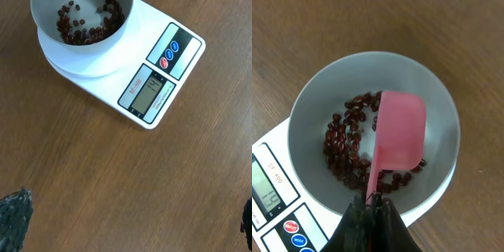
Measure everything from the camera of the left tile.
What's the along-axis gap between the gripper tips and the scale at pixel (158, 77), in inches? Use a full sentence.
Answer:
Ignoring sideways offset, the scale at pixel (158, 77) is ahead of the fingertips along the approach axis by 9.5 in.
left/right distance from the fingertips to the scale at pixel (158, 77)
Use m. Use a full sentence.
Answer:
Measured left/right from the fingertips, the scale at pixel (158, 77) sits 0.025 m right.
